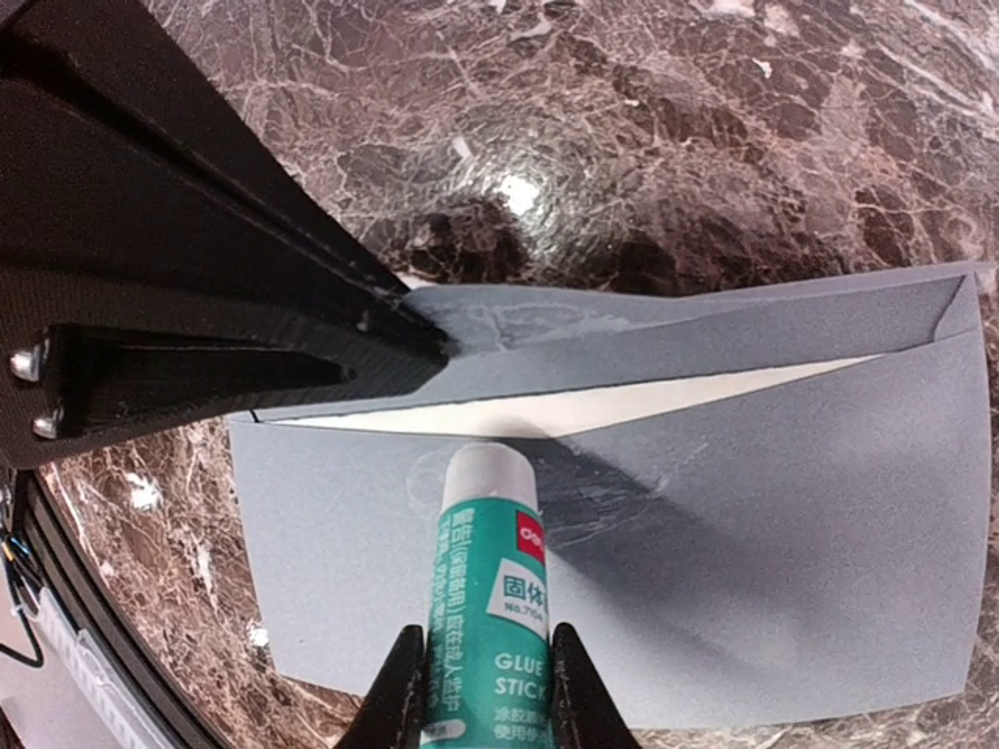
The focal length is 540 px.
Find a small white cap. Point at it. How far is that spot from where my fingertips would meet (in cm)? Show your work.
Where the fingertips would meet: at (487, 646), depth ≈ 9.4 cm
Small white cap: at (484, 468), depth ≈ 11.4 cm
Ahead = object depth − fingertip depth = 11.4 − 9.4 = 2.0 cm
Right of the fingertips ≈ -0.1 cm
Down from the fingertips ≈ -3.2 cm
Straight-line distance = √(ahead² + right² + down²) = √(2.0² + (-0.1)² + (-3.2)²) = 3.8 cm
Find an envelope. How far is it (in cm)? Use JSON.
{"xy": [760, 459], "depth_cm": 10.9}
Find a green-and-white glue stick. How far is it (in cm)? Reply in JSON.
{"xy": [490, 671], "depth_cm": 7.5}
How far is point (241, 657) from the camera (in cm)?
17.5
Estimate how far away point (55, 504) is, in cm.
23.5
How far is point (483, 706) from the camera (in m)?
0.071
